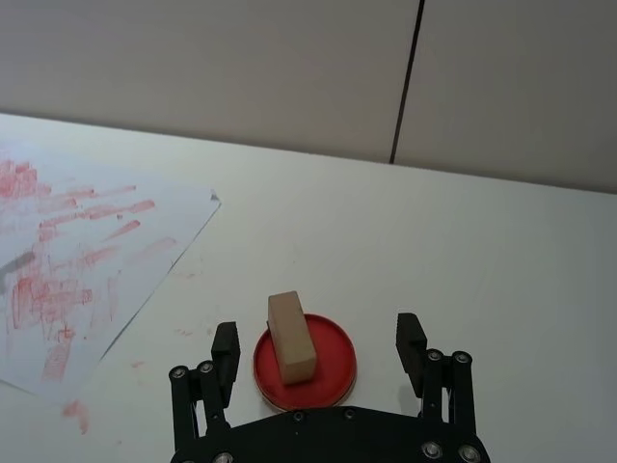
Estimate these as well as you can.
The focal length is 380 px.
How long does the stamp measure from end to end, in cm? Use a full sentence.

From one end to the other, the stamp is roughly 5.2 cm.

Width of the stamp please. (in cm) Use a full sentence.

Side to side, the width of the stamp is about 2.3 cm.

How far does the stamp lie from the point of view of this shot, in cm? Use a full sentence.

The stamp is at a depth of 21.1 cm.

